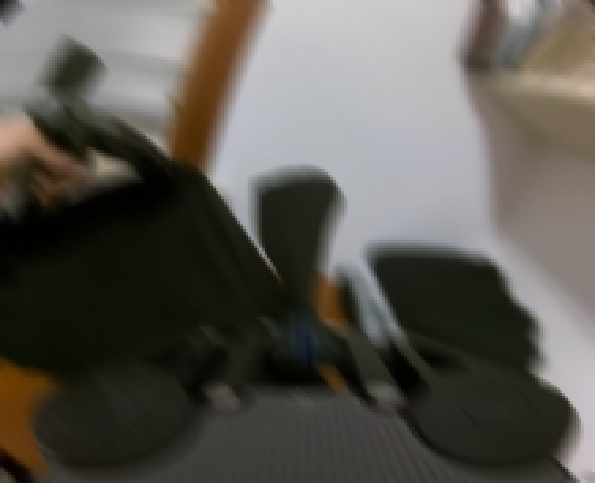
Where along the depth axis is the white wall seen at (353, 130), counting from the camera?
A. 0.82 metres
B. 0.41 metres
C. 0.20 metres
B

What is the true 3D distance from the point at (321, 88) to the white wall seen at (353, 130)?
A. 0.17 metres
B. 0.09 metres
B

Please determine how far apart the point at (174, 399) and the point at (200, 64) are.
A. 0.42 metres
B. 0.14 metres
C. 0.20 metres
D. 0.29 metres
A

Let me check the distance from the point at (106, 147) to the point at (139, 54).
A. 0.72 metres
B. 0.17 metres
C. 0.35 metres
C

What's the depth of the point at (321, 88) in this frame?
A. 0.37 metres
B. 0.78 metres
A

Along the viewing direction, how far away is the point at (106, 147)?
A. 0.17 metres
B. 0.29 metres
A

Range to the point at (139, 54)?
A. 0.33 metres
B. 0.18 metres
A

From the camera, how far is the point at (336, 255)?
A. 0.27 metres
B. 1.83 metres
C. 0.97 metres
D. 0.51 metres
D

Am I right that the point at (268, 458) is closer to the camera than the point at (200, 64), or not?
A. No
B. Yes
B

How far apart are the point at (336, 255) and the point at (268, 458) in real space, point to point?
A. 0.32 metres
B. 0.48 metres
B

